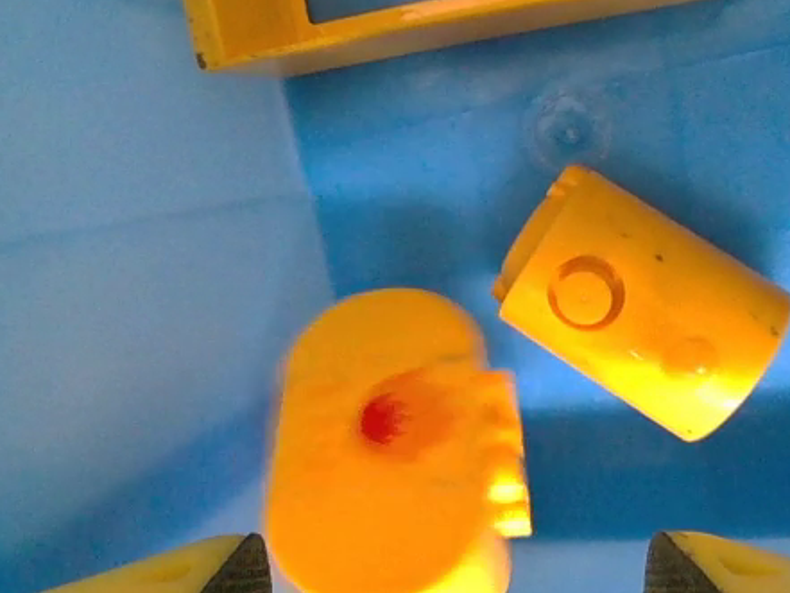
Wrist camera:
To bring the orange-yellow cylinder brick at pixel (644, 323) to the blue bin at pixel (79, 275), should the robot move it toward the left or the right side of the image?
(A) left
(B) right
(A) left
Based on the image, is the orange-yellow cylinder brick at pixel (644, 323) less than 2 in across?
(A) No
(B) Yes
(B) Yes
